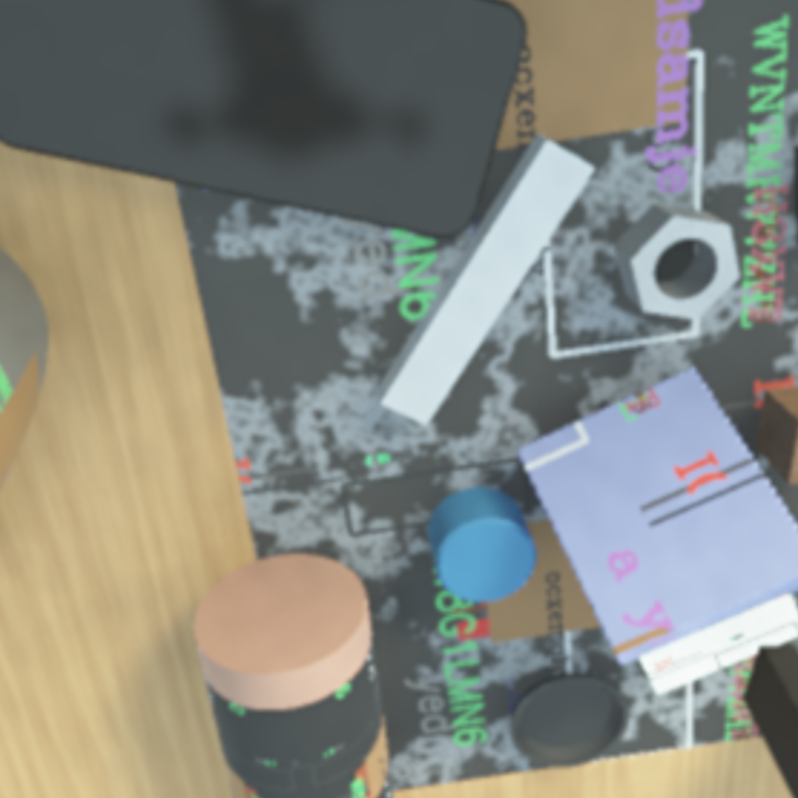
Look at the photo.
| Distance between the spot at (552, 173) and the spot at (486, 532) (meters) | 0.126 |
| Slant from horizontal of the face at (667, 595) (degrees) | 55 |
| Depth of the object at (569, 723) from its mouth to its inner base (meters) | 0.006 |
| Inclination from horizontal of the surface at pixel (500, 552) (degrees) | 0 |
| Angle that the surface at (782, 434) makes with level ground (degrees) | 89 |
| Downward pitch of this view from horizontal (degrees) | 62 |
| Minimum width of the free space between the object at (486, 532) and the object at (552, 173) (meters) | 0.037 |
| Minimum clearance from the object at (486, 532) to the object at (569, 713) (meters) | 0.060 |
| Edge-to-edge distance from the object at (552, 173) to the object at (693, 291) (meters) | 0.025 |
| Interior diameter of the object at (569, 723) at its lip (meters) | 0.045 |
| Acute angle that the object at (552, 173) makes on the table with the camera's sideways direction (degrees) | 59 |
